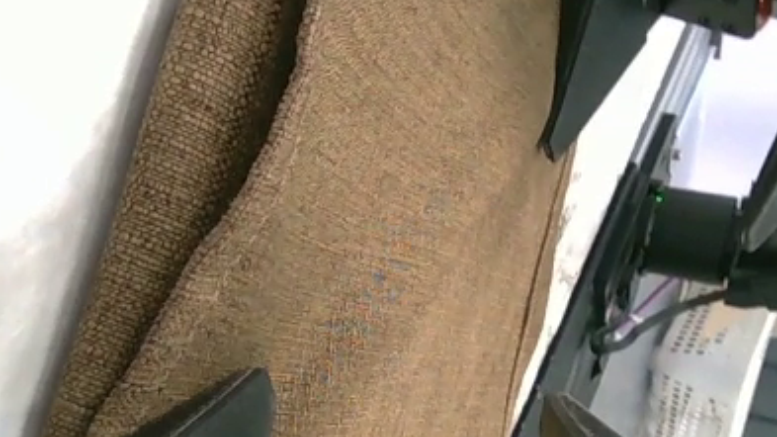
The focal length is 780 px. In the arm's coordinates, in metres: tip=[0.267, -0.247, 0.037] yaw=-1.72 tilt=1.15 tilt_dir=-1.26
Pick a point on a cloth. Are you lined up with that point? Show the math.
Cloth: pixel (339, 214)
Where the gripper would land if lowered vertically: (276, 381)
Error right in the picture ≈ 0.025 m
Error up in the picture ≈ 0.029 m
Picture right, in the arm's axes = (cos(yaw), sin(yaw)) = (cos(-1.72), sin(-1.72)) = (-0.149, -0.989)
Picture up, in the arm's axes = (-sin(yaw), cos(yaw)) = (0.989, -0.149)
Move = error right × picture right + error up × picture up = 0.025 × (-0.149, -0.989) + 0.029 × (0.989, -0.149) = (0.025, -0.029) m
New position = tip + move = (0.267, -0.247) + (0.025, -0.029) = (0.292, -0.276) m
Distance to move = √(0.025² + (-0.029)²) = 0.038 m
Lined up (within 0.02 m)? 0.038 ≥ 0.02, so no
